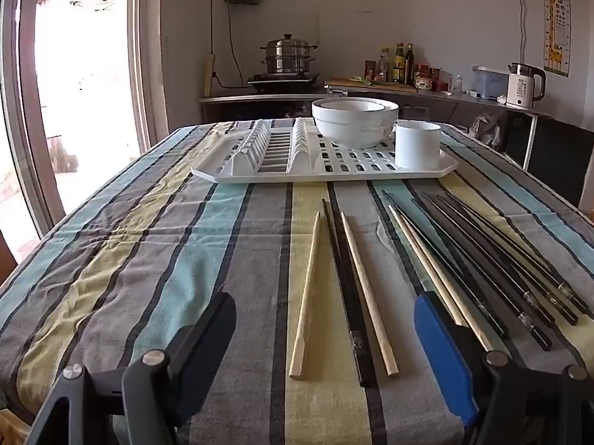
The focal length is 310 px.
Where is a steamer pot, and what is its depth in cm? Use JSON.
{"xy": [288, 56], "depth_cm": 141.0}
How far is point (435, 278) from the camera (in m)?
0.23
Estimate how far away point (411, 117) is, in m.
1.65
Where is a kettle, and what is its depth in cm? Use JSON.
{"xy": [523, 86], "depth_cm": 116.6}
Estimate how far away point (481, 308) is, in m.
0.20
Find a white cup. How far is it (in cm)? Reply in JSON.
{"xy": [417, 145], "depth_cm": 40.2}
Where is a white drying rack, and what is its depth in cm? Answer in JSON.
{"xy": [239, 173], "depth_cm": 39.6}
